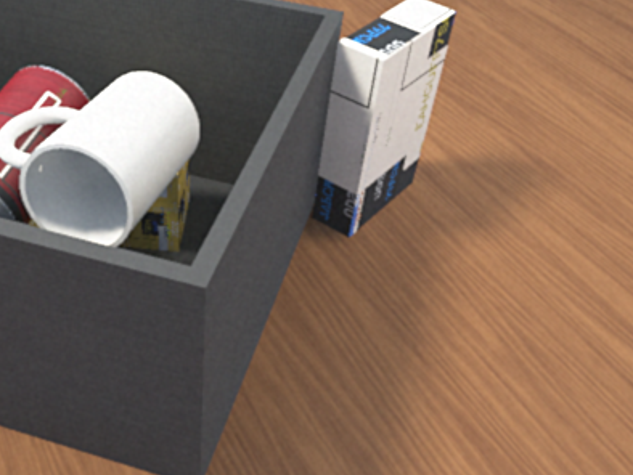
Query: Is the point at (328, 214) further back in the scene than the mug seen at (122, 138)? True or false?
Result: true
Query: nearer the camera? the point at (362, 7) or the point at (82, 413)
Answer in a sentence.
Result: Of the two, the point at (362, 7) and the point at (82, 413), the one nearest the camera is the point at (82, 413).
Query: The point at (161, 52) is how far from the camera? No need to be exact. Answer in a sentence.
Result: The depth of the point at (161, 52) is 61 cm.
Query: At what distance from the camera does the point at (307, 190) appear? No need to be exact. Answer in a sentence.
Result: The camera's distance to the point at (307, 190) comes out to 62 cm.
Query: Depth reading at the point at (28, 427)? No need to be exact. Answer in a sentence.
Result: The camera sees the point at (28, 427) at a depth of 46 cm.
